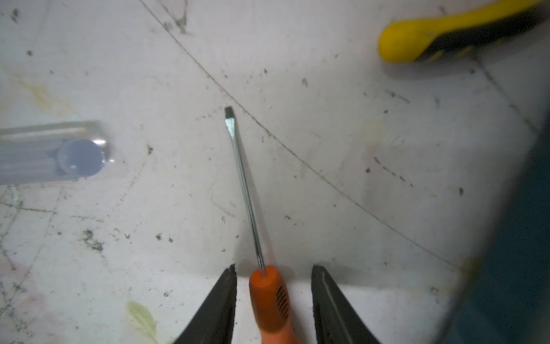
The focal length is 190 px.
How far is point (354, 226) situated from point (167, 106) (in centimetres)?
10.1

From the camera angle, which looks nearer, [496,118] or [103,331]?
[496,118]

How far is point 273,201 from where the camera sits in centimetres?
9.3

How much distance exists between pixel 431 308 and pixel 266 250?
0.089 m

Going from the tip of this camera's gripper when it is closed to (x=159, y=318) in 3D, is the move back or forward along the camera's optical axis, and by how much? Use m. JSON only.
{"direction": "forward", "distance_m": 0.019}

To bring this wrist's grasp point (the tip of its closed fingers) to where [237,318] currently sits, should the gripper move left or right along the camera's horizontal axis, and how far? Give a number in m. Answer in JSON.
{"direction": "left", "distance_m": 0.021}

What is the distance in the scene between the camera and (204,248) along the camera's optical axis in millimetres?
102

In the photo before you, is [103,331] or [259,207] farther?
[103,331]

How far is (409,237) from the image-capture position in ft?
0.300

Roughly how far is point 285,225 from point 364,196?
3.9cm

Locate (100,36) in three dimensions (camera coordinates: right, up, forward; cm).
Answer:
(-7.3, 5.3, 8.2)

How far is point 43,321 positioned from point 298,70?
0.203 meters

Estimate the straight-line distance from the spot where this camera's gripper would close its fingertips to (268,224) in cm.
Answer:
2.6

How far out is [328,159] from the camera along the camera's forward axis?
0.087m

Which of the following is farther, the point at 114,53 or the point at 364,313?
the point at 364,313

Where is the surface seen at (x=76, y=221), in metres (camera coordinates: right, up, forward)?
(-0.104, -0.026, 0.103)

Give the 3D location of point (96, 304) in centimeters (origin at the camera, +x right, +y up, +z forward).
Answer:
(-10.5, -7.5, 11.5)

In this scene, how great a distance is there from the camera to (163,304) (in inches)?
4.39

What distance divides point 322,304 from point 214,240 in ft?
0.190

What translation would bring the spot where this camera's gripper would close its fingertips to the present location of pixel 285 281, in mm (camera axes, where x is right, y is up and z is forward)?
(6, -5, 8)

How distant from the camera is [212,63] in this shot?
8.2 centimetres

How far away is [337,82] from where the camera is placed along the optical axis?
3.14 inches

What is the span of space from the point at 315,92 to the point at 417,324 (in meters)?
0.124

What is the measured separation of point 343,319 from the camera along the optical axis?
0.065m

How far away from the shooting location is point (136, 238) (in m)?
0.103
